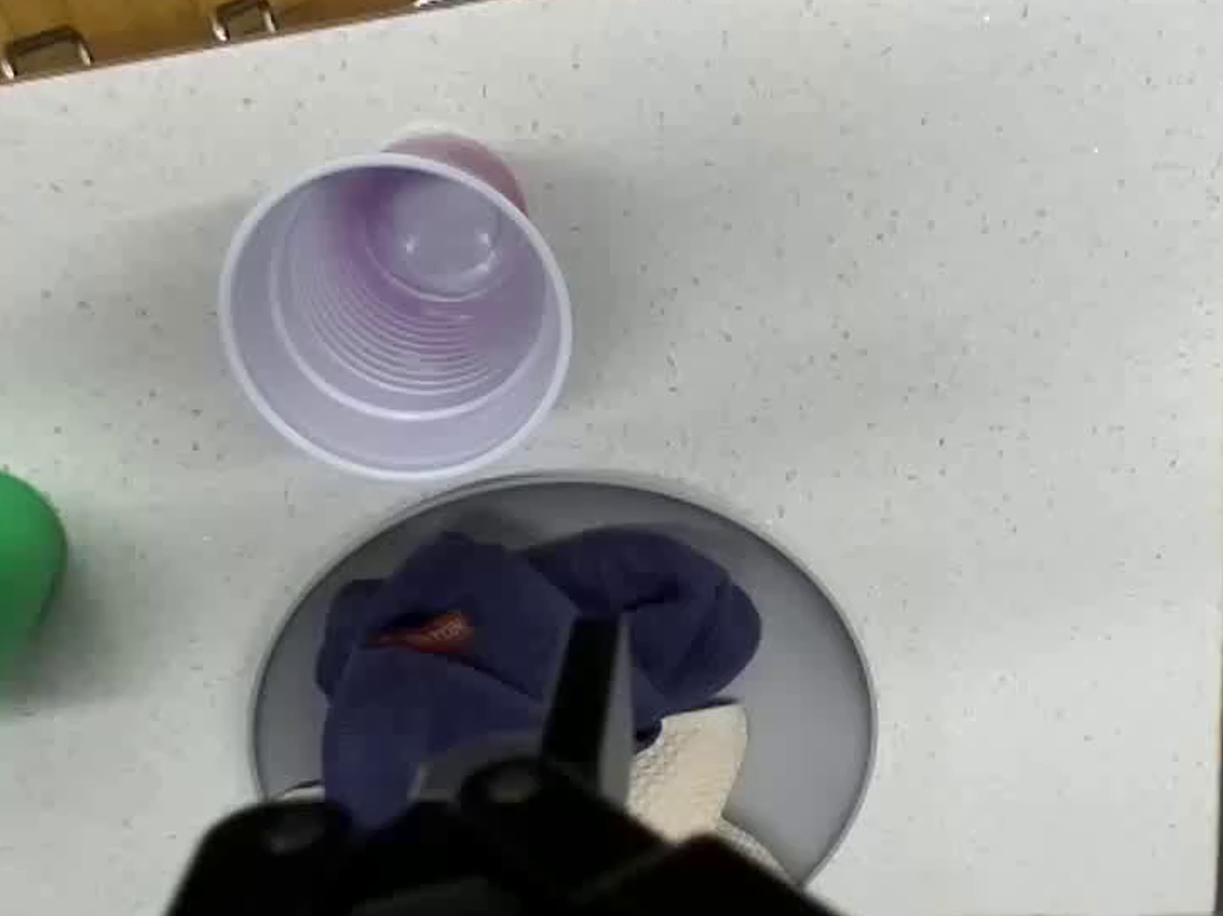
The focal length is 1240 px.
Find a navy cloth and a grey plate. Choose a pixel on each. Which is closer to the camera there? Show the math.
Navy cloth: pixel (442, 644), depth ≈ 44.3 cm
Grey plate: pixel (805, 695), depth ≈ 53.7 cm
Comparison: 44.3 < 53.7
Closer to the camera: navy cloth
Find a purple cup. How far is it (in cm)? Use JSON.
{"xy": [398, 325], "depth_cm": 42.3}
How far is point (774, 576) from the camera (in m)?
0.508
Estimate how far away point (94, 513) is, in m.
0.474
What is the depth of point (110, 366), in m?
0.449
